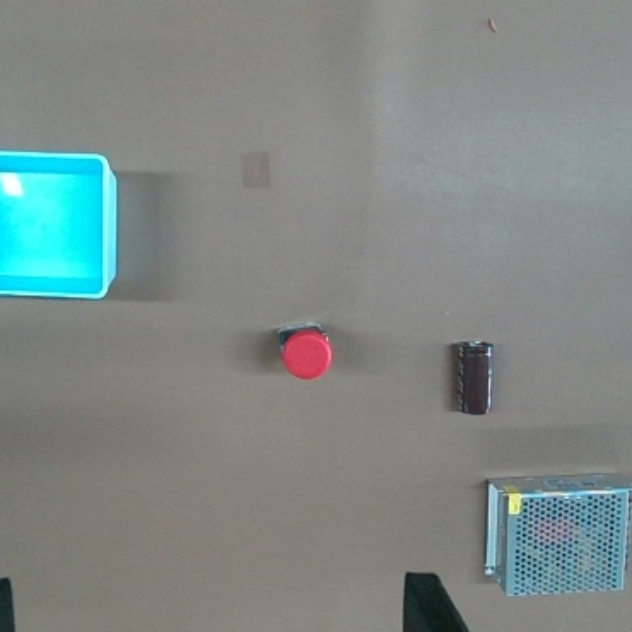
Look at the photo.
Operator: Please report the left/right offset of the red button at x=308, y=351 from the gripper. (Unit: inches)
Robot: 2.0 in to the right.
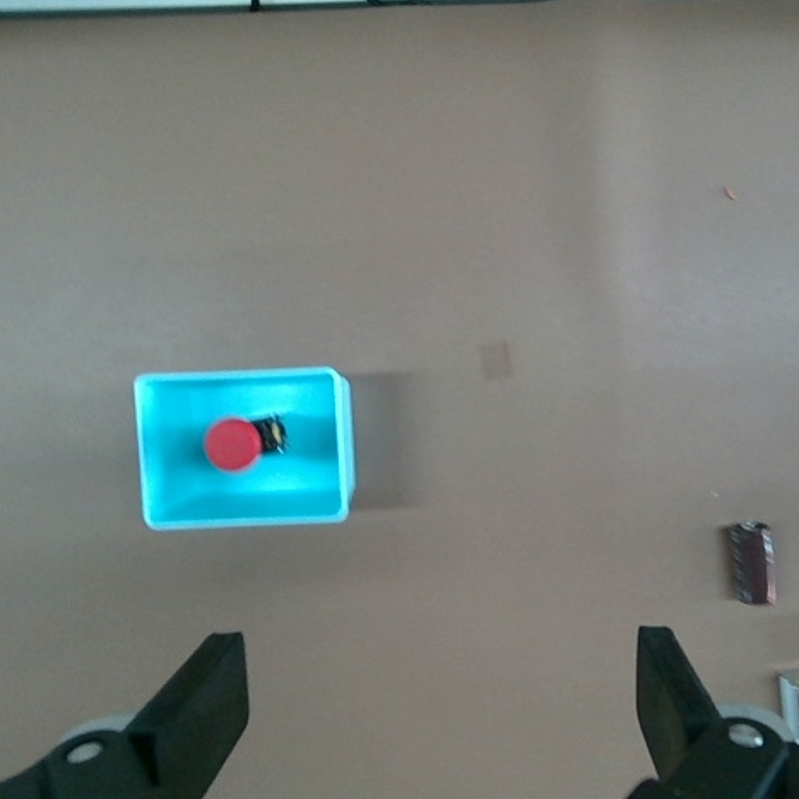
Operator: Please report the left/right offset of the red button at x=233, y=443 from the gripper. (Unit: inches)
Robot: 6.5 in to the left.
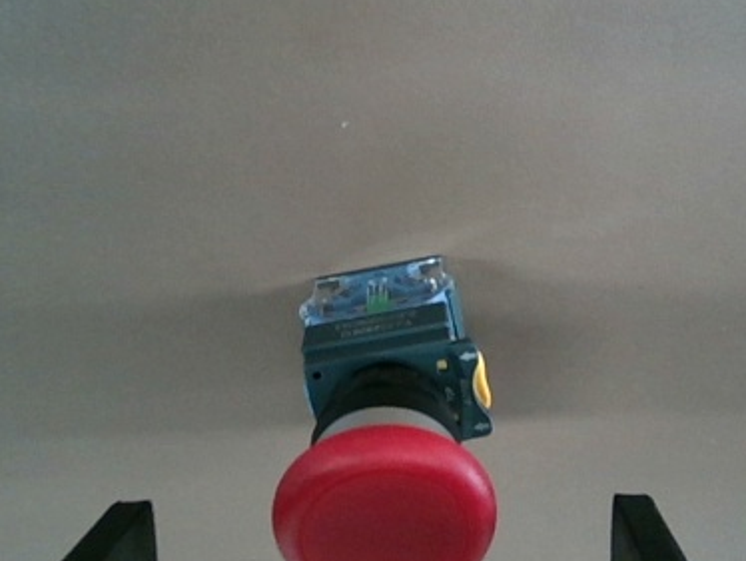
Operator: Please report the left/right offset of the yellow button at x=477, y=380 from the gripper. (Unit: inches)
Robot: 0.8 in to the right.
